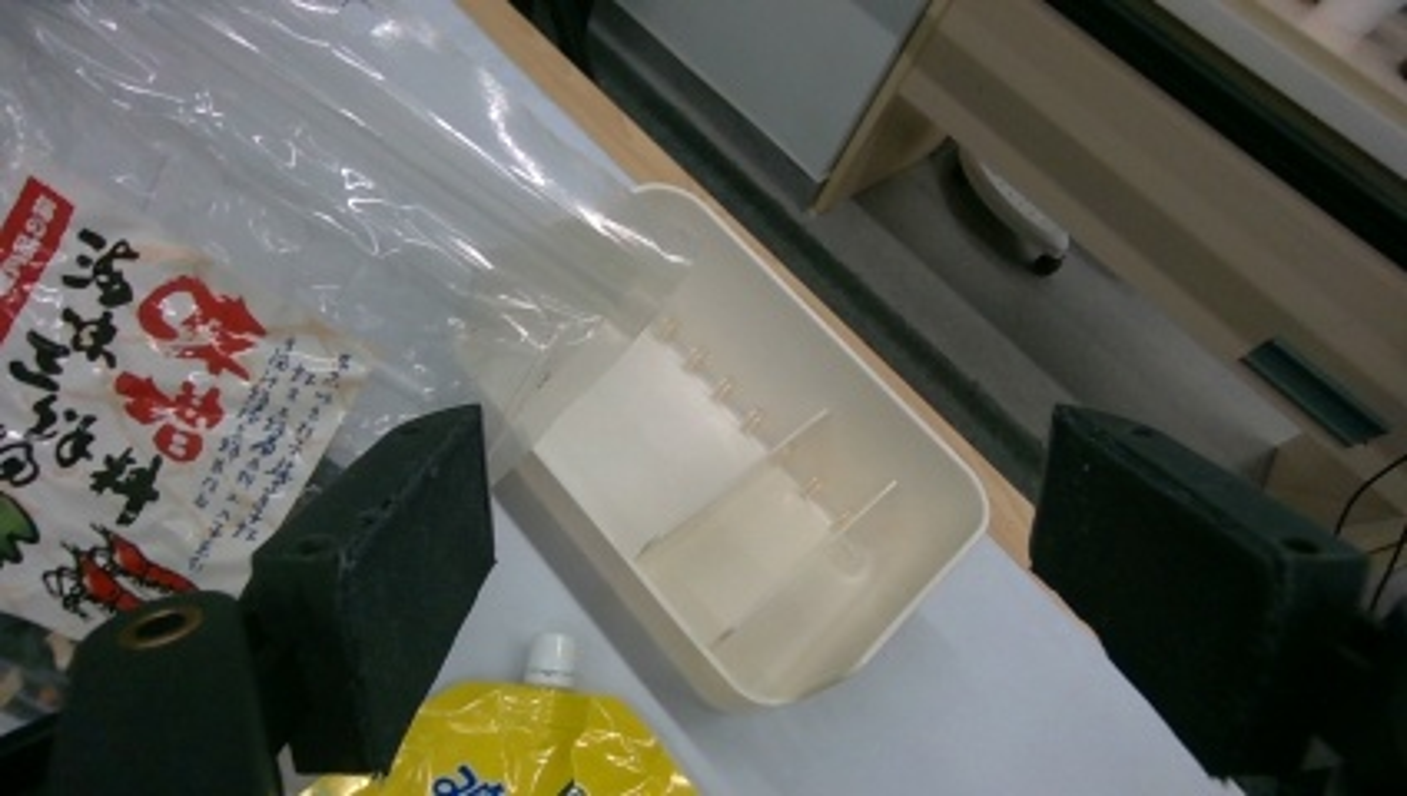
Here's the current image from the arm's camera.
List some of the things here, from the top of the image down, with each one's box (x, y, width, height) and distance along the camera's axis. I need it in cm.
- white plastic bin: [528, 186, 461, 524], 38.7 cm
- yellow squeeze pouch: [305, 670, 392, 126], 27.9 cm

